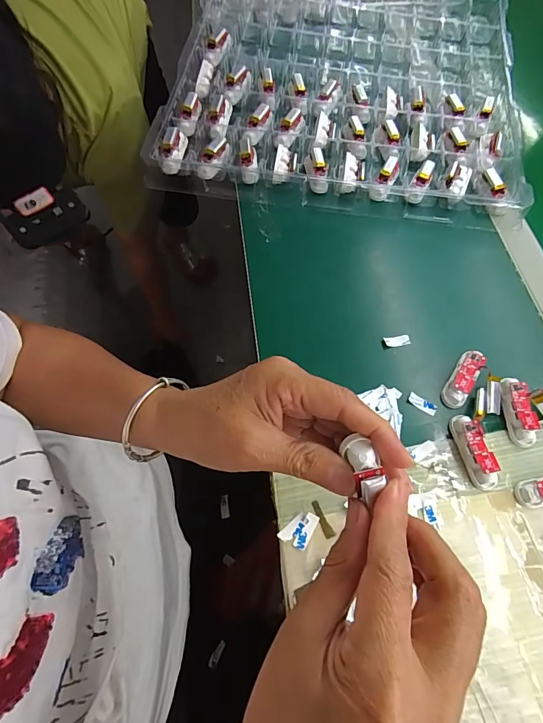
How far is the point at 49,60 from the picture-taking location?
57.3 cm

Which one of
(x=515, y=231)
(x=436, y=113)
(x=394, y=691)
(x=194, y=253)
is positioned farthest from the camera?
(x=194, y=253)

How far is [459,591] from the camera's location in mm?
157

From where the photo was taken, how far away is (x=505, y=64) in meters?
0.527

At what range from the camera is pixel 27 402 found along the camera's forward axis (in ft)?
0.974

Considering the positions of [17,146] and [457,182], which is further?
[17,146]

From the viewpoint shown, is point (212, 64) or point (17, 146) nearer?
point (17, 146)

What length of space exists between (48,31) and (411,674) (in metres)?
0.819

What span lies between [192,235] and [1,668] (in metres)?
1.343

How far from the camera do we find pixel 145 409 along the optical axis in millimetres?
257

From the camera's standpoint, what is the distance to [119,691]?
31.4cm

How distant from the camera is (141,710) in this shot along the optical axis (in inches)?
13.22

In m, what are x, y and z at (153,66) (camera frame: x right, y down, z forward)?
(-0.277, -0.710, 0.927)

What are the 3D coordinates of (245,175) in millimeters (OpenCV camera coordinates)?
(-28, -228, 472)

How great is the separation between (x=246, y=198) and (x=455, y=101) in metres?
0.318

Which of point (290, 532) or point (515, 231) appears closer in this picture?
point (290, 532)

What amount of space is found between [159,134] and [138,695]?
1.865 feet

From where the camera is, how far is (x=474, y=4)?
59.0cm

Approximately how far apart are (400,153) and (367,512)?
0.455m

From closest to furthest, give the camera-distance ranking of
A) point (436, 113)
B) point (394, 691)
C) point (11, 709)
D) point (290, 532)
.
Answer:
point (394, 691) < point (11, 709) < point (290, 532) < point (436, 113)

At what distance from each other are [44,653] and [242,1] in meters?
0.861

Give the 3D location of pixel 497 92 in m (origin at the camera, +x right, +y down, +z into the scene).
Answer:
(0.321, -0.381, 0.518)

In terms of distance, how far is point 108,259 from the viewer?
4.734 ft
